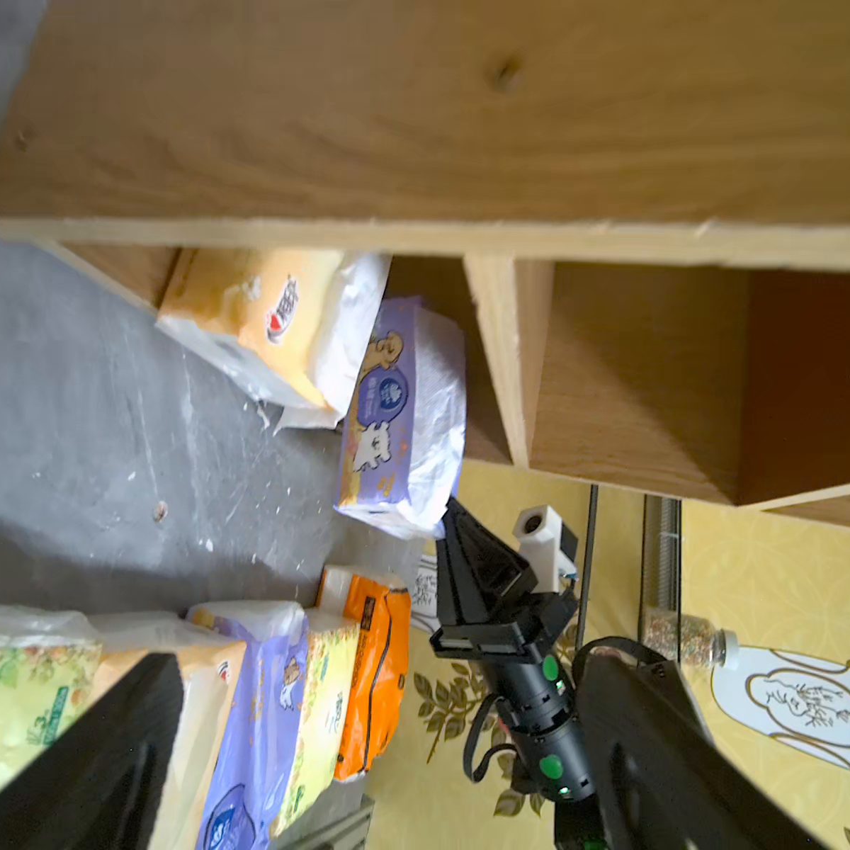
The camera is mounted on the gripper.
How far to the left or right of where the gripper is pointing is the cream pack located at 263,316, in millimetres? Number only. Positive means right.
-46

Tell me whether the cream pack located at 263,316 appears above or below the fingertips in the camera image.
above

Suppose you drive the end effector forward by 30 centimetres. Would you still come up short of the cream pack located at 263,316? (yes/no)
no

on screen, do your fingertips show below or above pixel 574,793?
above

